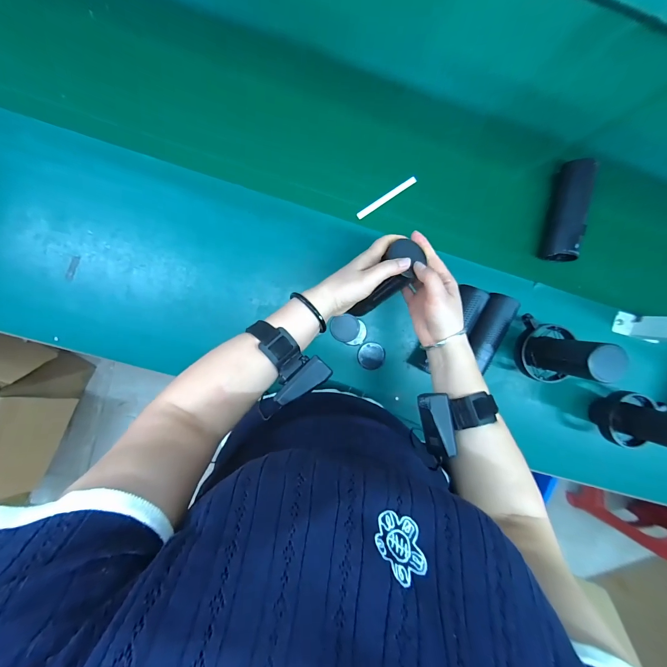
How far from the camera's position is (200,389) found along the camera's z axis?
0.287m

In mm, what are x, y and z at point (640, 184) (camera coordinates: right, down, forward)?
(920, -447, 892)

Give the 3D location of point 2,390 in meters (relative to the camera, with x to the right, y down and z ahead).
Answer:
(-0.946, 0.164, 0.853)

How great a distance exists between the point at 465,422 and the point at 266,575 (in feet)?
0.882

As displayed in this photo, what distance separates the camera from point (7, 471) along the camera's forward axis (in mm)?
884

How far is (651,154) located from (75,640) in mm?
1432

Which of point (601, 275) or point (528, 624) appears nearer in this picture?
point (528, 624)

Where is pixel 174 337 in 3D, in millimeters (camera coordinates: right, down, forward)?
(-274, 7, 512)

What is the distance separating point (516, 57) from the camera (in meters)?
0.721

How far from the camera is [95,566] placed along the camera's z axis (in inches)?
5.78

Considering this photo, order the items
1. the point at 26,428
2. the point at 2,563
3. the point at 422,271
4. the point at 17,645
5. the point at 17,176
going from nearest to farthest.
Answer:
1. the point at 17,645
2. the point at 2,563
3. the point at 422,271
4. the point at 17,176
5. the point at 26,428

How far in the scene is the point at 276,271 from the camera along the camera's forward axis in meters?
0.521

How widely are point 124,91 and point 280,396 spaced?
0.597 metres

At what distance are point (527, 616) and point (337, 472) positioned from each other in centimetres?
12.7

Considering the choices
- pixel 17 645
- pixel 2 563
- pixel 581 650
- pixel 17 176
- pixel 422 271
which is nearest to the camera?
pixel 17 645

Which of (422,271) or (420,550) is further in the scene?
(422,271)

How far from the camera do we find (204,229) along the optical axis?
1.652 feet

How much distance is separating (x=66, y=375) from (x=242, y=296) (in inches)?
36.14

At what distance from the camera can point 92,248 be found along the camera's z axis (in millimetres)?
496

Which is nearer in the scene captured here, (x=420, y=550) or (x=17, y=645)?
(x=17, y=645)

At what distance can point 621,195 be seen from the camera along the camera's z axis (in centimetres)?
92.7

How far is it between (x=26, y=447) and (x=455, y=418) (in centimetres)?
124.5

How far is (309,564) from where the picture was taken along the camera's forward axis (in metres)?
0.150
